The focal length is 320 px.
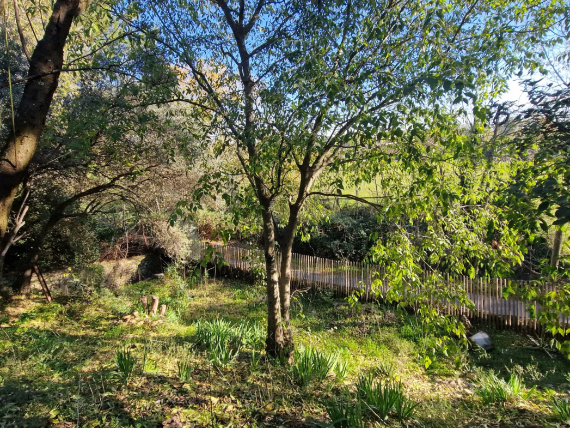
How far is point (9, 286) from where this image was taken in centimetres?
781

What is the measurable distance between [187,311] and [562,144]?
7.47 meters

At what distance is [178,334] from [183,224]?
17.0ft

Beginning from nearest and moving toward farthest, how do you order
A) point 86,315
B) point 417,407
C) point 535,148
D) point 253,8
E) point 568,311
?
point 568,311 → point 535,148 → point 417,407 → point 253,8 → point 86,315

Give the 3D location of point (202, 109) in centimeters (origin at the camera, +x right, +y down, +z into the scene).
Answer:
(-115, -146, 459)

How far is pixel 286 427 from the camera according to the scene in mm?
3094

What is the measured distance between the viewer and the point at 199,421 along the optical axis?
3030 mm

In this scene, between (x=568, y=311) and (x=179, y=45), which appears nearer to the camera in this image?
(x=568, y=311)

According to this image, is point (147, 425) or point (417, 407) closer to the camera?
point (147, 425)

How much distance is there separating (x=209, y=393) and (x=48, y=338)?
11.4 feet

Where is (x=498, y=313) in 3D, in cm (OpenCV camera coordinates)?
(490, 227, 726)

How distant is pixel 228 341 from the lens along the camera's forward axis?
4.97 meters

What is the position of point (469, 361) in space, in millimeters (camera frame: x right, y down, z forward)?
(3298, 2640, 5695)

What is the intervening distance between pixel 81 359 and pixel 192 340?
1541 mm

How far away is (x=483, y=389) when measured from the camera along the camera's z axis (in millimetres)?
4253

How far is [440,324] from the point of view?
3.16 m

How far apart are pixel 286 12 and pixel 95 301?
7.46 metres

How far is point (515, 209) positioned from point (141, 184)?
6.79 metres

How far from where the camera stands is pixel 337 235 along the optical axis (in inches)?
488

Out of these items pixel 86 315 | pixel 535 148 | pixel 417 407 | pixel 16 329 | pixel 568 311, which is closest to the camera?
pixel 568 311

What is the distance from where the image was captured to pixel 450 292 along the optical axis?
3.05m

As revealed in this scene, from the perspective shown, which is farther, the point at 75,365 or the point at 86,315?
the point at 86,315

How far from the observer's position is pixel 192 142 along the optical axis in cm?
714
